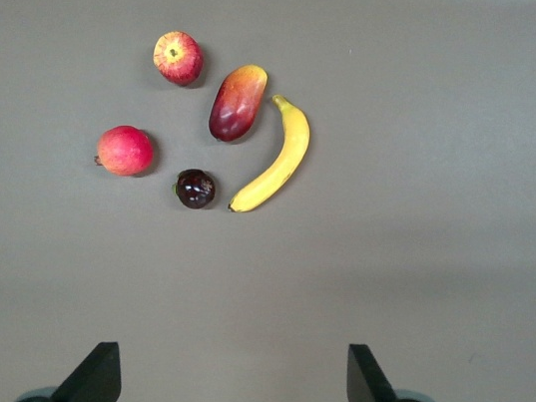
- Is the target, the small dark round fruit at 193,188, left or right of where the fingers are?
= left
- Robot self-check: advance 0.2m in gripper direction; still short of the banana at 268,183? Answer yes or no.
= yes
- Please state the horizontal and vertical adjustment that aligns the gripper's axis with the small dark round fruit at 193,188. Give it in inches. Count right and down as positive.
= (-3.4, -2.8)
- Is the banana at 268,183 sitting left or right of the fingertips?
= right
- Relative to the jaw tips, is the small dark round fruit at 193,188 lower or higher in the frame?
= higher
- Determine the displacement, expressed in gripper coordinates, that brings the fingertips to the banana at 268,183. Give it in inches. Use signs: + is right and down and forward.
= (1.0, -3.0, 16.7)
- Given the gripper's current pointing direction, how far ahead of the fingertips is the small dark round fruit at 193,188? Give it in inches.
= 16.5
